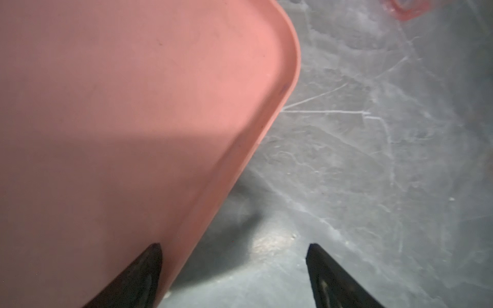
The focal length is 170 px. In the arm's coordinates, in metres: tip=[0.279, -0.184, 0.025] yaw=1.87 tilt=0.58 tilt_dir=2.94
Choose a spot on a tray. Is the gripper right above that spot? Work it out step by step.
Tray: pixel (146, 90)
Where the gripper would land: (227, 242)
Offset right in the image: about -0.047 m
Offset up in the image: about 0.085 m
Image right, in the arm's axes = (cos(yaw), sin(yaw)) = (cos(1.87), sin(1.87)) = (-0.295, 0.956)
Image up, in the arm's axes = (-sin(yaw), cos(yaw)) = (-0.956, -0.295)
Move = offset right * image right + offset up * image up = -0.047 * (-0.295, 0.956) + 0.085 * (-0.956, -0.295) = (-0.067, -0.070) m
Target = tip + move = (0.279, -0.184) + (-0.067, -0.070) = (0.212, -0.254) m
Distance to move = sqrt((-0.067)^2 + (-0.070)^2) = 0.097 m
Lined up (within 0.02 m)? 0.097 >= 0.02, so no
